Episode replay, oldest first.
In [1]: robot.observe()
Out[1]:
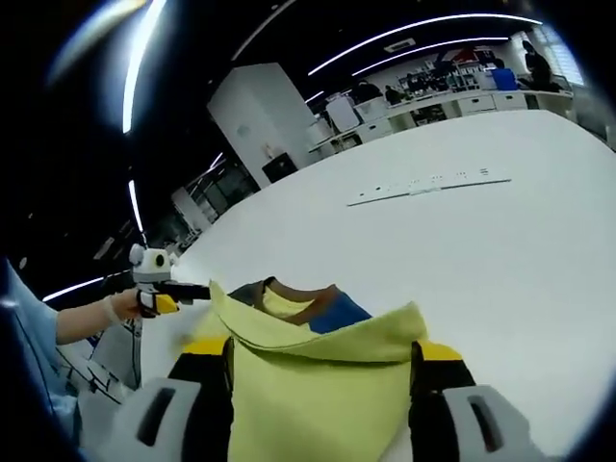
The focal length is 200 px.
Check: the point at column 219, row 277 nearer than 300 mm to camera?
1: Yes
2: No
2
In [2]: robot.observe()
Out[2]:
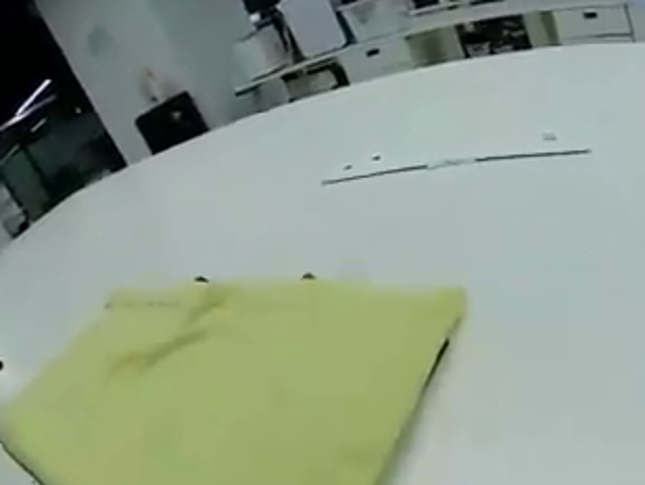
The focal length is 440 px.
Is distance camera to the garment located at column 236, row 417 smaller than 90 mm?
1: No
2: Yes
1
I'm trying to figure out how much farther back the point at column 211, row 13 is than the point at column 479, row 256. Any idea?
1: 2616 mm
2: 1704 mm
1
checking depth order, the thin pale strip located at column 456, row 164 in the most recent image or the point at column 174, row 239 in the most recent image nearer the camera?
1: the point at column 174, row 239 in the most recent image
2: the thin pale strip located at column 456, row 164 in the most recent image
2
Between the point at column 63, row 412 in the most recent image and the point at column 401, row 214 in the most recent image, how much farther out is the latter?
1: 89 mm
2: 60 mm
1
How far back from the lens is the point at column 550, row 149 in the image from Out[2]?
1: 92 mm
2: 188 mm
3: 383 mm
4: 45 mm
3
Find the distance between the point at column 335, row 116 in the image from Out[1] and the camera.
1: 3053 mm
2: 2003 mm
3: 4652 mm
2
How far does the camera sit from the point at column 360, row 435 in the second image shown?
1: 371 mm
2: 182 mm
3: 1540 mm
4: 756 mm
2
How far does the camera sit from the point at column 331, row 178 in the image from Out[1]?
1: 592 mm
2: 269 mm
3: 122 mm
1
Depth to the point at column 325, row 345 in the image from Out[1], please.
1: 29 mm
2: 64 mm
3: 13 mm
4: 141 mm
4
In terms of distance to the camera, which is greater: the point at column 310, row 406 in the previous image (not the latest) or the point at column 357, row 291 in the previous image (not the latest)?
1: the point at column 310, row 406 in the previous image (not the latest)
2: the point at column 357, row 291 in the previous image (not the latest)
2
